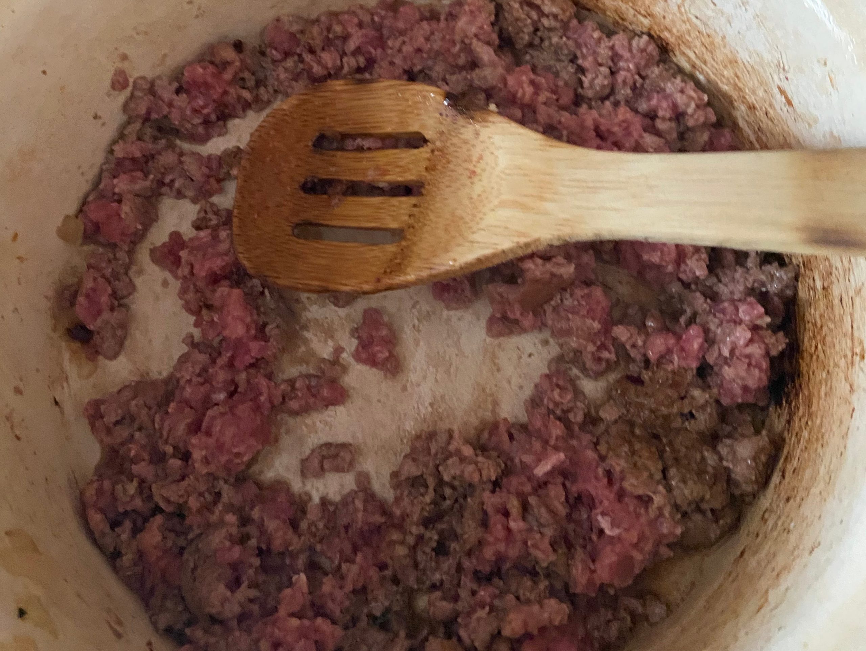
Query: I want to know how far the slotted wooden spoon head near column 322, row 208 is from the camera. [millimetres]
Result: 262 millimeters
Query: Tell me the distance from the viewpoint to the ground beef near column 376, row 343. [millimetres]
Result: 274 millimeters
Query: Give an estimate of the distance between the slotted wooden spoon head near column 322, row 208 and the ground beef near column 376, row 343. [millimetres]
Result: 44 millimeters
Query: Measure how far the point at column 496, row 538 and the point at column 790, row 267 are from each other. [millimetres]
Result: 115 millimeters
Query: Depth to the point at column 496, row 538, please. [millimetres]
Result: 251 millimeters
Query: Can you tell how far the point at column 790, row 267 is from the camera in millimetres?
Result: 259 millimeters
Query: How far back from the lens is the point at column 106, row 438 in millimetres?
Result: 265 millimeters
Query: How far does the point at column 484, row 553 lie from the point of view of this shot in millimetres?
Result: 252 millimeters
